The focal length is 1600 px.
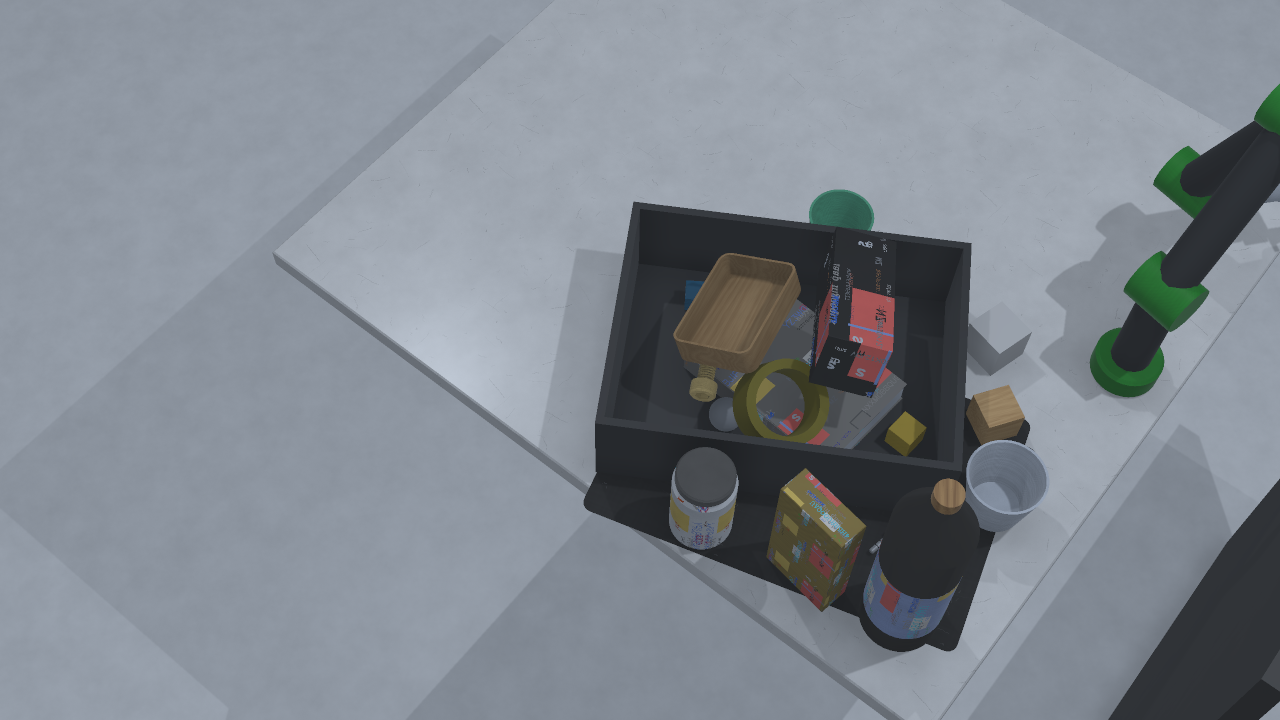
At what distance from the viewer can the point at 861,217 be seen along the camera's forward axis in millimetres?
1961

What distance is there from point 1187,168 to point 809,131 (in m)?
0.485

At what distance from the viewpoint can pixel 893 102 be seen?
2130mm

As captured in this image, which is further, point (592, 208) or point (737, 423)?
point (592, 208)

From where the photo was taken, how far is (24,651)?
8.767 ft

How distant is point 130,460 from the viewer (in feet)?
9.359

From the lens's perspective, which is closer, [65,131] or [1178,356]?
[1178,356]

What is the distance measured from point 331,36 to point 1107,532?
1848 mm

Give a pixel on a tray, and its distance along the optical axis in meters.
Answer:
(737, 312), 1.855 meters

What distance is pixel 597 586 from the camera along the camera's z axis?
2.746m

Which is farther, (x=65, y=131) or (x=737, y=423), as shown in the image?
(x=65, y=131)

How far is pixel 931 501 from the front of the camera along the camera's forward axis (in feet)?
4.952

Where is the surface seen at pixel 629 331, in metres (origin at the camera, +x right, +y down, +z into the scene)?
(-0.013, -0.035, 1.941)

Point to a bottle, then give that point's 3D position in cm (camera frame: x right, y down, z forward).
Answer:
(918,566), at (27.0, 20.0, 154.9)

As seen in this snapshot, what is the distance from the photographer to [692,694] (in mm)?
2652

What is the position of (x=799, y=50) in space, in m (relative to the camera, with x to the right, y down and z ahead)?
(0.217, -0.420, 2.173)

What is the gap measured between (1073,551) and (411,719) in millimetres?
1172

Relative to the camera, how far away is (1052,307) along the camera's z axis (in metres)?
1.972

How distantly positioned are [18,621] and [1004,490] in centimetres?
172.5
